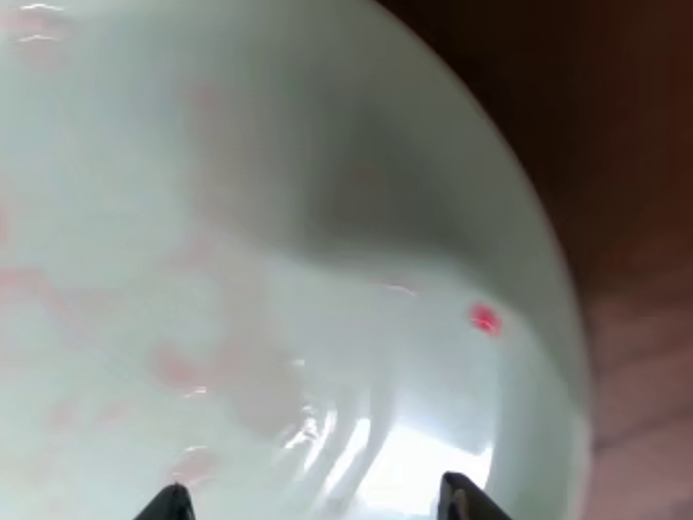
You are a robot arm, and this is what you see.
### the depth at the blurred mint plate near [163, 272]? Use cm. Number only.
14.5

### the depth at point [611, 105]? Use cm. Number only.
12.4

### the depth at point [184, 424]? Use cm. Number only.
15.3

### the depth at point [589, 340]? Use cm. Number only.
13.3

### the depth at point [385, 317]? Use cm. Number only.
13.9

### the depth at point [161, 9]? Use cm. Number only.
13.3

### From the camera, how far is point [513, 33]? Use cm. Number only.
12.5

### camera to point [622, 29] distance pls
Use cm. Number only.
12.1

